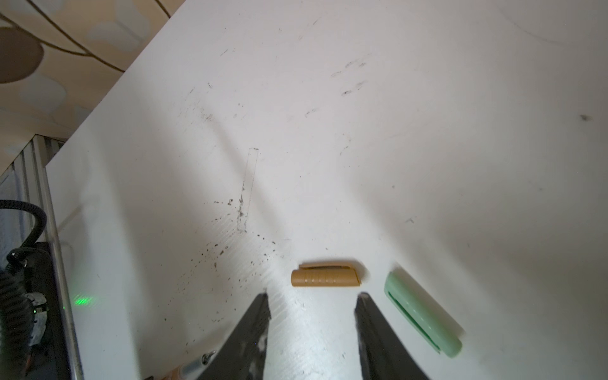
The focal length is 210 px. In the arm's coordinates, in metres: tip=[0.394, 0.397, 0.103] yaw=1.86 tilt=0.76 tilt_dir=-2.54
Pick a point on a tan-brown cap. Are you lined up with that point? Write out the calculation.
Tan-brown cap: pixel (324, 278)
Where the gripper would land if lowered vertically: (338, 277)
Gap right in the image ≈ -0.013 m
Gap up in the image ≈ -0.001 m
Image right, in the arm's axes = (cos(yaw), sin(yaw)) = (cos(1.86), sin(1.86)) = (-0.285, 0.958)
Image up, in the arm's axes = (-sin(yaw), cos(yaw)) = (-0.958, -0.285)
Move = gap right · image right + gap up · image up = -0.013 · (-0.285, 0.958) + (-0.001) · (-0.958, -0.285) = (0.005, -0.012) m
New position = tip + move = (0.394, 0.397) + (0.005, -0.012) = (0.399, 0.385) m
Distance to move = √(0.005² + (-0.012)²) = 0.013 m
Lined up (within 0.02 m)? 0.013 < 0.02, so yes
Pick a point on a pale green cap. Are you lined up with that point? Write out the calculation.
Pale green cap: pixel (421, 317)
Where the gripper would land if lowered vertically: (338, 277)
Gap right in the image ≈ 0.057 m
Gap up in the image ≈ -0.023 m
Image right, in the arm's axes = (cos(yaw), sin(yaw)) = (cos(1.86), sin(1.86)) = (-0.285, 0.958)
Image up, in the arm's axes = (-sin(yaw), cos(yaw)) = (-0.958, -0.285)
Move = gap right · image right + gap up · image up = 0.057 · (-0.285, 0.958) + (-0.023) · (-0.958, -0.285) = (0.006, 0.061) m
New position = tip + move = (0.394, 0.397) + (0.006, 0.061) = (0.400, 0.458) m
Distance to move = √(0.006² + 0.061²) = 0.061 m
Lined up (within 0.02 m)? 0.061 ≥ 0.02, so no
